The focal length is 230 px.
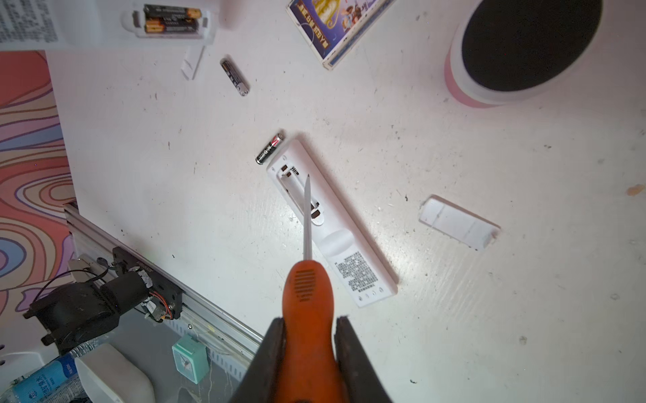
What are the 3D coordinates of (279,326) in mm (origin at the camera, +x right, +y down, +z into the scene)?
(-12, 45, 86)

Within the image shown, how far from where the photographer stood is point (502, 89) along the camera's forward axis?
0.403 feet

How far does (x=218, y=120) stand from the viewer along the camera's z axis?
284mm

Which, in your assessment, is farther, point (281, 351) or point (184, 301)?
point (184, 301)

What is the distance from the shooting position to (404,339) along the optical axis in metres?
0.25

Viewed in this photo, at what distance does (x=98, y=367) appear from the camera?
1.901 ft

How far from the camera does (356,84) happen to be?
0.20 metres

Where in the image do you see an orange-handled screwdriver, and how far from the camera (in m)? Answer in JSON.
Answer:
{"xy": [307, 296], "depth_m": 0.092}

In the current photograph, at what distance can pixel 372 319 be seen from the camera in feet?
0.87

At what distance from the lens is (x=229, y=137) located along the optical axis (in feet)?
0.93

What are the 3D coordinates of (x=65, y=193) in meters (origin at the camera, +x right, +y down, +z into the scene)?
(-0.596, -0.018, 0.549)

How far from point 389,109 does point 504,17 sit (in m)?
0.09

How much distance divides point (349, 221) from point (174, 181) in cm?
28.1

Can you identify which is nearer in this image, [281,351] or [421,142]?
[281,351]

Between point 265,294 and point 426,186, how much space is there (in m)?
0.25

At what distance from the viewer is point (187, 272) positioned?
0.40 metres

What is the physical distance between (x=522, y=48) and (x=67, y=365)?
1.05 m

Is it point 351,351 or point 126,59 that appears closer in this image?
point 351,351
